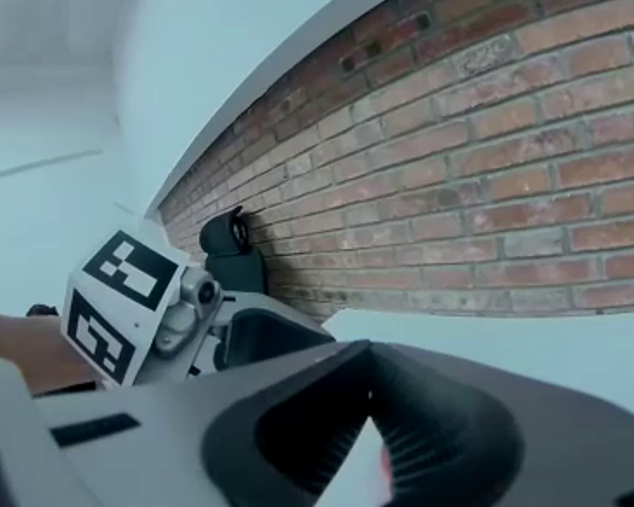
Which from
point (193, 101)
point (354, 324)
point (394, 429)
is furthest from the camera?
point (193, 101)

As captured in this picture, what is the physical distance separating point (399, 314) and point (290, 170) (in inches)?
20.07

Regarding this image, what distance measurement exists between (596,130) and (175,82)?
123.1 cm

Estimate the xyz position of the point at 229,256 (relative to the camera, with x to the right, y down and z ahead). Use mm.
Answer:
(-325, 16, 994)

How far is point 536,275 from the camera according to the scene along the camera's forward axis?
1.237 feet

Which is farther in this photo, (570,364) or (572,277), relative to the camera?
(572,277)

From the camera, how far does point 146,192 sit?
5.593 feet

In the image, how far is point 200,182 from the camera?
4.272 feet

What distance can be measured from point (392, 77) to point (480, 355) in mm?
568

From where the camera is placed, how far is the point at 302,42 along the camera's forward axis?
45.1 cm

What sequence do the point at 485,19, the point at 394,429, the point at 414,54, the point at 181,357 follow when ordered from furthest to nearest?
1. the point at 414,54
2. the point at 485,19
3. the point at 181,357
4. the point at 394,429

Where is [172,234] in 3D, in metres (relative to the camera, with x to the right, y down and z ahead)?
(-1.168, -0.129, 2.083)

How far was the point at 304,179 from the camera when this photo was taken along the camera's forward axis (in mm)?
733

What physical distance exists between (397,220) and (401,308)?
23.8cm

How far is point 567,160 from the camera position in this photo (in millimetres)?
273

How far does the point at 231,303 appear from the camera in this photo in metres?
0.240

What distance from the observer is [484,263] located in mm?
446

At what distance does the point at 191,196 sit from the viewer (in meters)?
1.464

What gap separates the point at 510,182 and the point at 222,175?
106.0cm

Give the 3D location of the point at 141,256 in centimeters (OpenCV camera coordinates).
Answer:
(-12.7, 0.5, 18.2)

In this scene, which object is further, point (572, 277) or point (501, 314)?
point (501, 314)

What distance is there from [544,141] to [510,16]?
0.726ft
